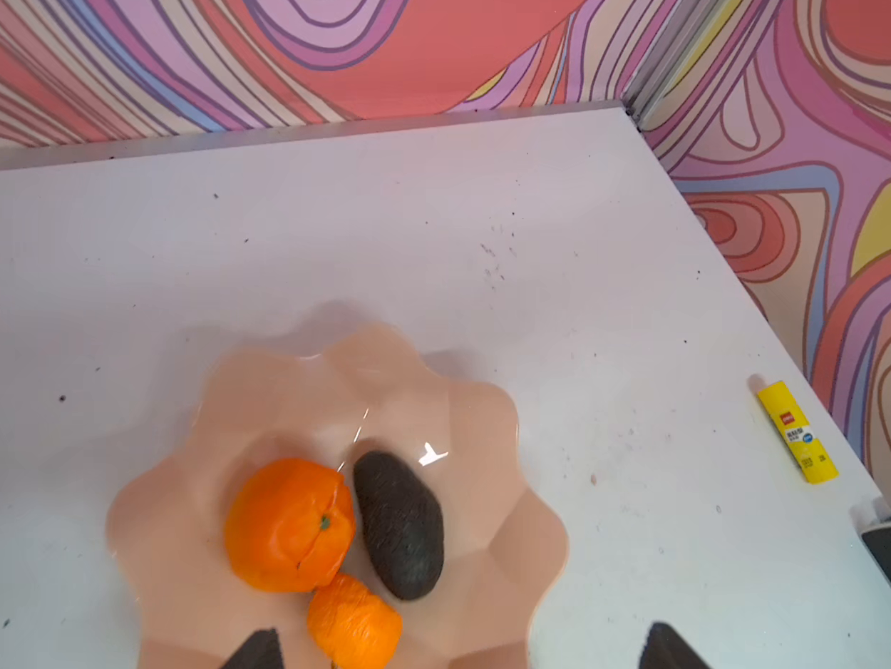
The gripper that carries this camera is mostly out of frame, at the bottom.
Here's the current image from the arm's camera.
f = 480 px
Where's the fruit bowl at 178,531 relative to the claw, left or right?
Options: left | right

left

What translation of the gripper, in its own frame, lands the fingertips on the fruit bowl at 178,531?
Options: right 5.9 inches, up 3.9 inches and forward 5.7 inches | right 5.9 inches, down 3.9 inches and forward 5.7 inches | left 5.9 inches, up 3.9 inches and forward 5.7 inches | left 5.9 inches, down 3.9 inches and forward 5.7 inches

left 5.9 inches, down 3.9 inches and forward 5.7 inches

